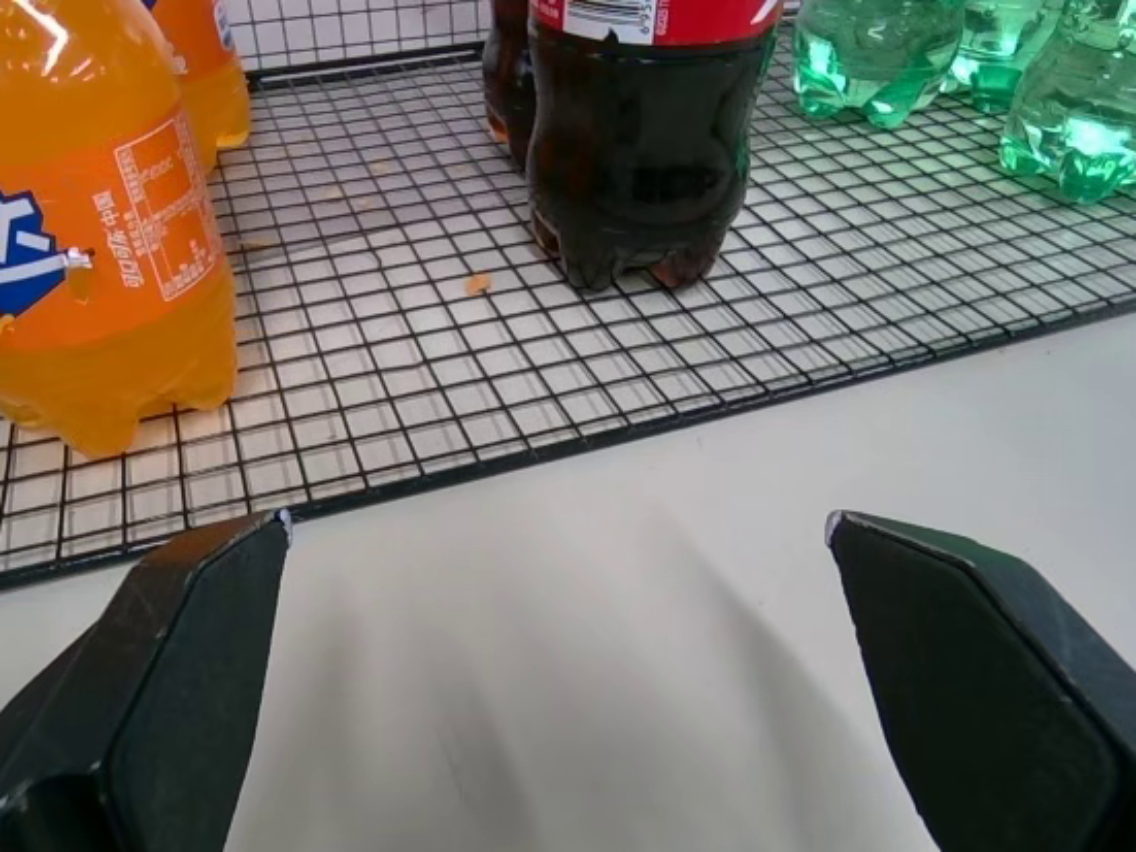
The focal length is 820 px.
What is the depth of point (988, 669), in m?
0.073
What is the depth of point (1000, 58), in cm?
32.3
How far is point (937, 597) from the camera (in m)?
0.082
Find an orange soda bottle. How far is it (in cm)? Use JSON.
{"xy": [15, 145], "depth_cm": 14.7}
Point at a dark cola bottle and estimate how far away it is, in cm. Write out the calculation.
Location: (648, 83)
Edge pixels: (532, 145), (747, 145)
Size in the image = 747 − 532 = 215 px
Actual size ≈ 5.7 cm
Distance from the camera = focal length × actual size / size in the image = 820 × 5.7 / 215 = 21.7 cm
